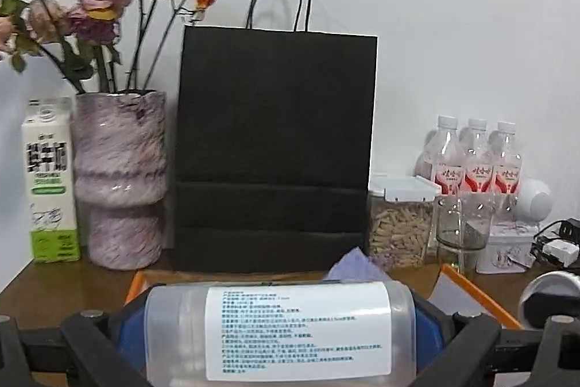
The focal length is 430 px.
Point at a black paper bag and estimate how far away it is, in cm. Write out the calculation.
Pixel: (275, 152)
Edge pixels: (174, 147), (370, 159)
Apparent size = √((370 - 174)² + (159 - 147)²) = 196 px
True size ≈ 25.4 cm
Depth = focal length × true size / apparent size = 430 × 25.4 / 196 = 55.7 cm
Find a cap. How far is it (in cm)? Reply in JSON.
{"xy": [553, 290], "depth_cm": 17.5}
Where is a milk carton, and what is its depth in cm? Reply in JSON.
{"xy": [51, 181], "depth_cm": 53.7}
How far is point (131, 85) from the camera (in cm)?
51.3
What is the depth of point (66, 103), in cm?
54.8
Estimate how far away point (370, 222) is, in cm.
59.3
